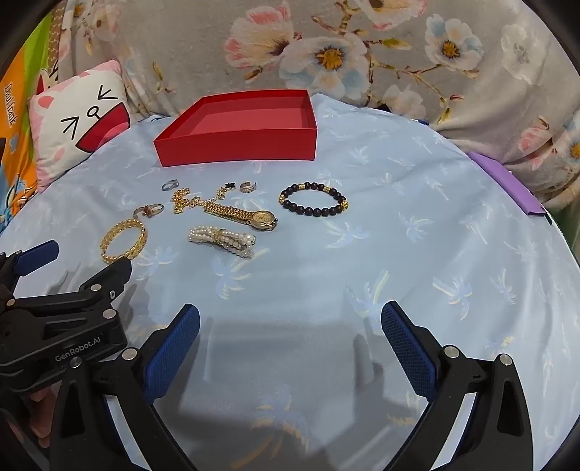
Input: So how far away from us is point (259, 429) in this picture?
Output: 0.089 m
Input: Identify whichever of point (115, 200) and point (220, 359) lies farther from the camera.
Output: point (115, 200)
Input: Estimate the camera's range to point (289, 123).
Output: 0.390 m
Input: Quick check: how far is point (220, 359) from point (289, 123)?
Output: 0.408 m
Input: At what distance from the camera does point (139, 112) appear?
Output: 0.529 m
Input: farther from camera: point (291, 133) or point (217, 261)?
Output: point (291, 133)
